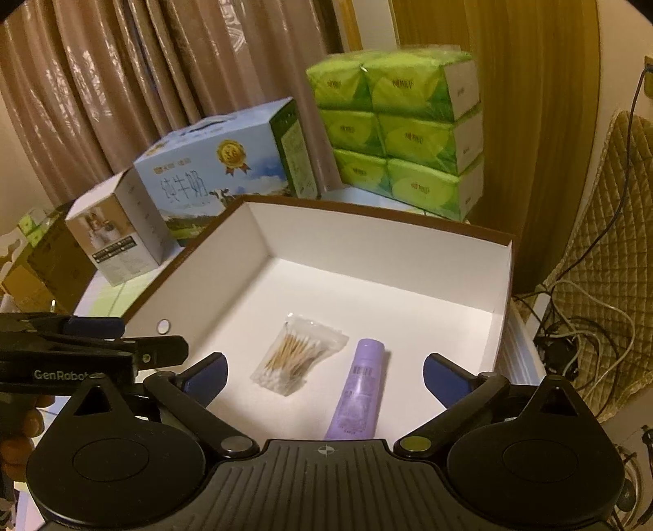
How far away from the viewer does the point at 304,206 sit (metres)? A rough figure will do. 0.35 metres
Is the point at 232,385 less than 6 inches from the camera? no
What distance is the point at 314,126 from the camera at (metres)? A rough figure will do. 1.09 metres
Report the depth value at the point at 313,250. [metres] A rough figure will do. 0.41 metres
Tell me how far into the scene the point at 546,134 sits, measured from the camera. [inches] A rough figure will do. 19 inches
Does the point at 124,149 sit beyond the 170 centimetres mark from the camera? no
